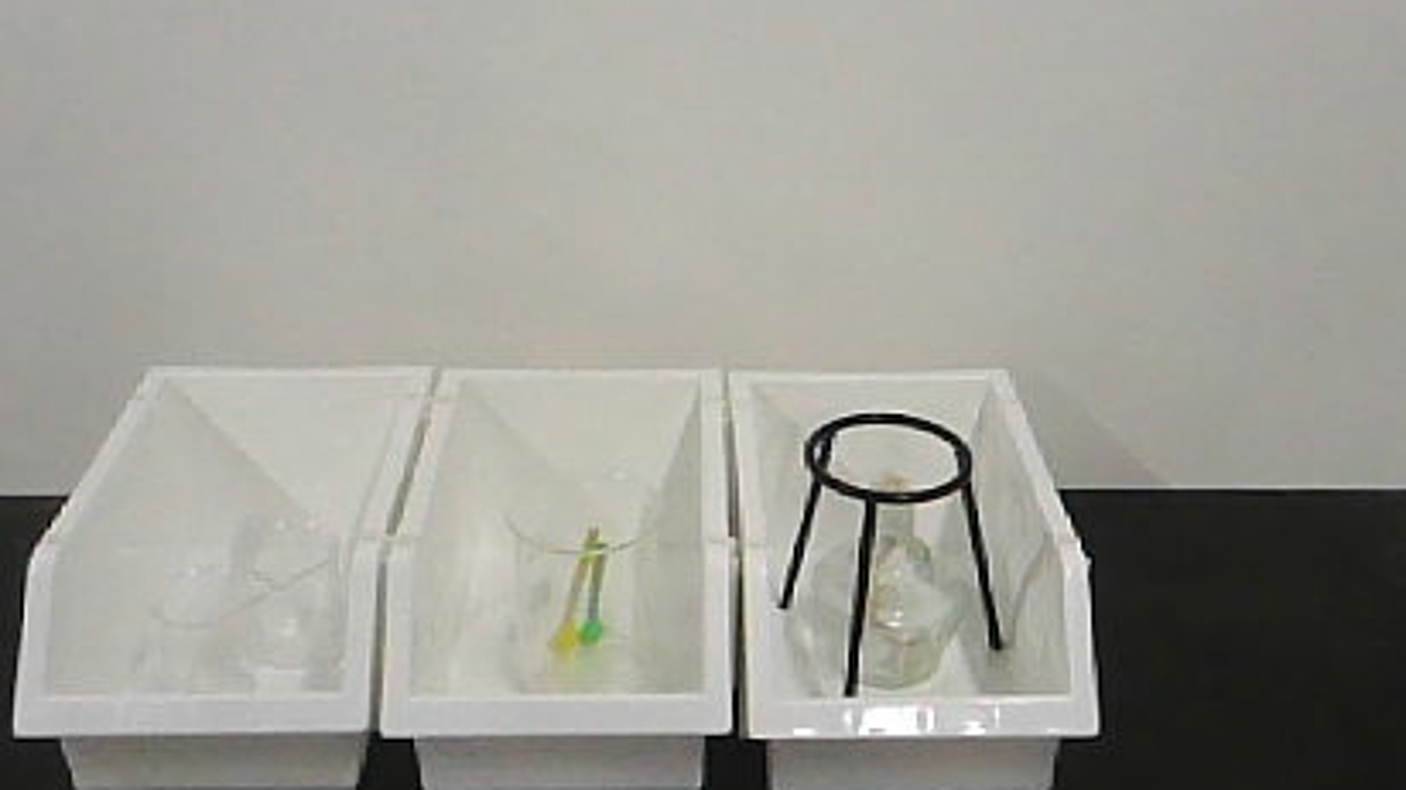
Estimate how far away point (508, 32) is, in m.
0.91
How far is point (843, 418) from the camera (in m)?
0.92
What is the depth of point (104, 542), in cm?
80.6
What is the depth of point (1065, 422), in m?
1.00
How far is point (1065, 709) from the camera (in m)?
0.74
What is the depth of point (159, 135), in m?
0.93
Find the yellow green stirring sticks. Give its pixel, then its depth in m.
(583, 624), 0.858 m
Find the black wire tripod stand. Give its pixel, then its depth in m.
(819, 473), 0.933 m
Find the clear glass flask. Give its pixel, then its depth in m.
(904, 579), 0.850 m
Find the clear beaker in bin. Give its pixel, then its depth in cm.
(576, 624), 85.9 cm
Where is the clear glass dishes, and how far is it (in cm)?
(268, 617), 87.7 cm
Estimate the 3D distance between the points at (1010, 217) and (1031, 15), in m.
0.11
